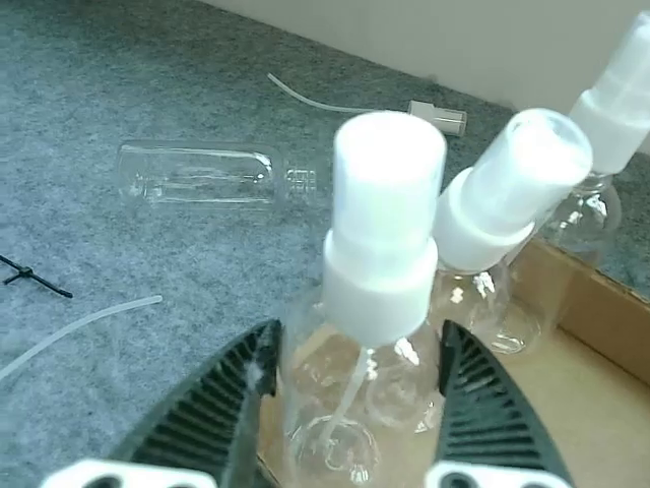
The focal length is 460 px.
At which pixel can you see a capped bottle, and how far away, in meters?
[382, 202], 0.076 meters

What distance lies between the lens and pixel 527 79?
342 millimetres

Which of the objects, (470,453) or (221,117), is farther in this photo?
(221,117)

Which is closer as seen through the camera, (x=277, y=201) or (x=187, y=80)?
(x=277, y=201)

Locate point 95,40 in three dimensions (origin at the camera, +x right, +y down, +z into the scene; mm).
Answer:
(-220, -187, 419)

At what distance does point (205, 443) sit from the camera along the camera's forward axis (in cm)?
7.9

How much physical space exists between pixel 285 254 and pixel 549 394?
0.15 meters

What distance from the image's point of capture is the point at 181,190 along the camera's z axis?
0.29 meters

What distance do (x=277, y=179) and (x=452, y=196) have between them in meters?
0.20

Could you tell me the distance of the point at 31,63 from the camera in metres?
0.39

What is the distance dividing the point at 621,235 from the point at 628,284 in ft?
0.12

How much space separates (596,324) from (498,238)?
142 millimetres

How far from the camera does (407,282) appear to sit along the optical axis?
9.0 centimetres

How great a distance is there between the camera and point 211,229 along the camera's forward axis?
0.27m

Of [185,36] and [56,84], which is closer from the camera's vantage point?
[56,84]

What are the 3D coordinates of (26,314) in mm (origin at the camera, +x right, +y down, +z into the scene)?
(-155, 35, 229)

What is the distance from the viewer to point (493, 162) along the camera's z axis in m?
0.09

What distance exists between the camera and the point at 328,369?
10.8 centimetres
